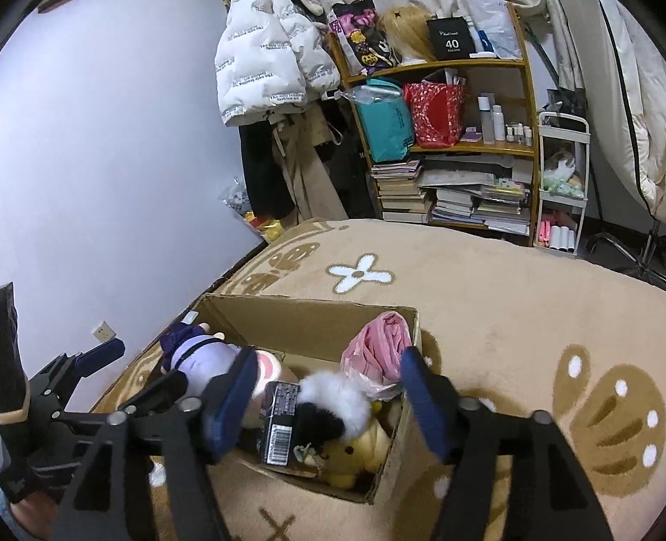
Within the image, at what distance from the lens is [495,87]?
741 mm

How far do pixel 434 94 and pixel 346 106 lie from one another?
44.8 centimetres

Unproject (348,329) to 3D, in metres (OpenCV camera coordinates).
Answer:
(0.014, 0.053, 0.240)

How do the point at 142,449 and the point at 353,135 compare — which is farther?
the point at 353,135

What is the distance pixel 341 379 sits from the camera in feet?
0.566

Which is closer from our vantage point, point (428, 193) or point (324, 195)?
point (428, 193)

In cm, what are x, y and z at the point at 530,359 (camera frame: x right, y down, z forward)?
(21.8, 9.5, 22.7)

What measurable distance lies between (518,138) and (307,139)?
0.839m

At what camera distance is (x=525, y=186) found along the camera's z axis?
802mm

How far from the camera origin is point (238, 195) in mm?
1153

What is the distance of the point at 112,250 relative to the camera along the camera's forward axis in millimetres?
848

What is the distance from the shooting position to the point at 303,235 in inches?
24.24

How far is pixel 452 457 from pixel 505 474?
0.642 ft

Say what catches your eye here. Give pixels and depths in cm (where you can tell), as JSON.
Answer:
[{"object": "yellow plush", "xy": [352, 454], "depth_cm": 16.5}, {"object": "doll", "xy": [200, 354], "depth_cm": 19.8}, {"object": "blanket", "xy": [505, 319], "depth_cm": 27.9}, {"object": "white cart", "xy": [562, 184]}]

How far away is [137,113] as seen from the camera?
0.773 meters

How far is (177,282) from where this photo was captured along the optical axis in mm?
1118

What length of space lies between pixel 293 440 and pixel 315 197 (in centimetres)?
110.0
